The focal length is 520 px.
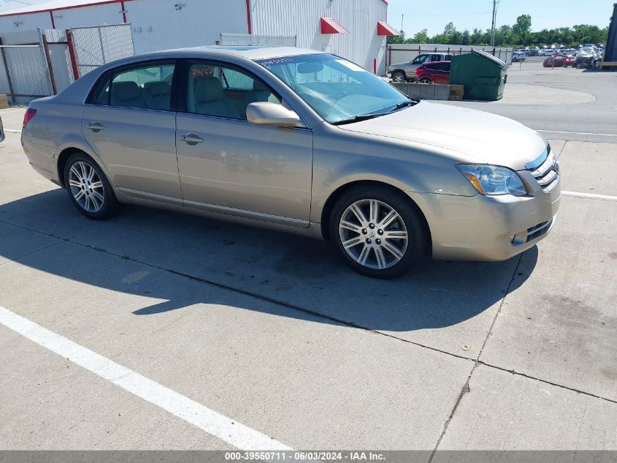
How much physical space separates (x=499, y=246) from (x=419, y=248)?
56 centimetres

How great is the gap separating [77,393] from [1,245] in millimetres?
2936

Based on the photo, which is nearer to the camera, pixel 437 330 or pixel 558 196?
pixel 437 330

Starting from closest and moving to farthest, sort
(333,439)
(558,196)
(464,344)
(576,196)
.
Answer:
(333,439), (464,344), (558,196), (576,196)

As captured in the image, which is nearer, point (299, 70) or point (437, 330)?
point (437, 330)

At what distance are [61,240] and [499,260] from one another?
412 cm

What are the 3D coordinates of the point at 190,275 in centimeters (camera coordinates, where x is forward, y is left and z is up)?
(437, 98, -36)

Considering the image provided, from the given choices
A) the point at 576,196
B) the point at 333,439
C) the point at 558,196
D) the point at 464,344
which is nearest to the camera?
the point at 333,439

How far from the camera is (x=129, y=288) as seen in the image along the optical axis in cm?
418

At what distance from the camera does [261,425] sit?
8.70 ft

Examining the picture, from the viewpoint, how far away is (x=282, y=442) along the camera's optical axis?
253 cm

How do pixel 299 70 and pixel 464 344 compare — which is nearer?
pixel 464 344

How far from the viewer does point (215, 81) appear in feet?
15.4

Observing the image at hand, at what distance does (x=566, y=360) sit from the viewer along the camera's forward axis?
3.06m

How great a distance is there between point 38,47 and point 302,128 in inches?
681

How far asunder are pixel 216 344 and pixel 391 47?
3783cm

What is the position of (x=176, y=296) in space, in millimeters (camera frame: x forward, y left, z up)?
(4012, 1011, -497)

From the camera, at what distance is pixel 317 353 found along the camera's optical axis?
3.24 m

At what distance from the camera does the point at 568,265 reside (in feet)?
13.9

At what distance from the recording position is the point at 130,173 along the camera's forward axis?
5160 mm

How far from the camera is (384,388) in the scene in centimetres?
289

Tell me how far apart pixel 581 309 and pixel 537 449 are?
1.51m

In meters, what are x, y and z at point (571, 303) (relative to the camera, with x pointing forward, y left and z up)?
(3.69, -1.85, -0.50)
